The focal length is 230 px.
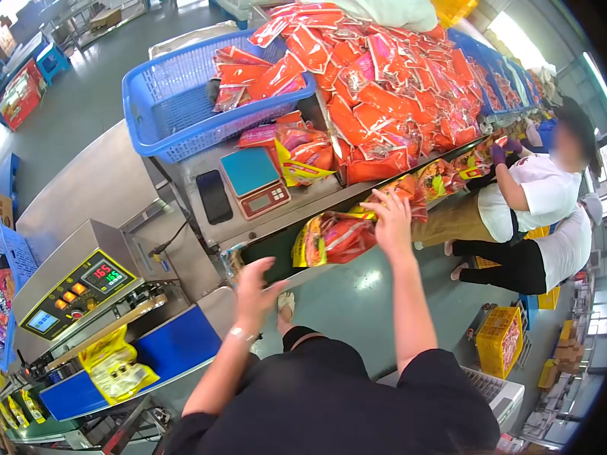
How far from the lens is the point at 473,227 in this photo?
2.989 feet

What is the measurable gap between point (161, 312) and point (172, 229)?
0.953 feet

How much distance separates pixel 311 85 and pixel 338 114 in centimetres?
13.0

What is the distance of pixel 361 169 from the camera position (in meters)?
0.74

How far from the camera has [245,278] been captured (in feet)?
1.36

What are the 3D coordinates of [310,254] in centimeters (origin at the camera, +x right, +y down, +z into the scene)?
(1.7, 6.4, 56.3)

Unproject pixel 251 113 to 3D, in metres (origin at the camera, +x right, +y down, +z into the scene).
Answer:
(-0.146, -0.336, 0.611)

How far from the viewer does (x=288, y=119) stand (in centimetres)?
74.4

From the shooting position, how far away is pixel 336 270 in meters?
1.37

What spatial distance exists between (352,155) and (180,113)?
2.143 ft

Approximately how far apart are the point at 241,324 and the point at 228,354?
0.06 m

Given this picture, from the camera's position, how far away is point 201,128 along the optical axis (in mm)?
547

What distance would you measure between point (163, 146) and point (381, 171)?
26.52 inches

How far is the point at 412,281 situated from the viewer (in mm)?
397

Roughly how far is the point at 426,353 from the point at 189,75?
1.08m

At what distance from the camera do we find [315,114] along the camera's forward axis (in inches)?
30.13

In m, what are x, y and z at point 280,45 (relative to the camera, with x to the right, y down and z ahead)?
(-0.061, -0.660, 0.651)

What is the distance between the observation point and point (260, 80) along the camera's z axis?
655mm
